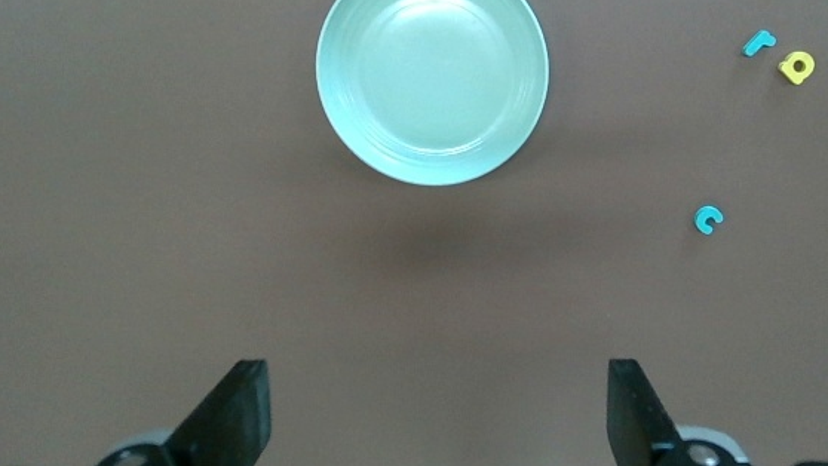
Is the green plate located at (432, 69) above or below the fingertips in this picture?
Above.

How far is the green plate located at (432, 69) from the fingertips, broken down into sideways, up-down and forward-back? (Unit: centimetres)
3cm left, 11cm up, 35cm forward.

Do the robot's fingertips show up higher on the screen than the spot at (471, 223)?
No.

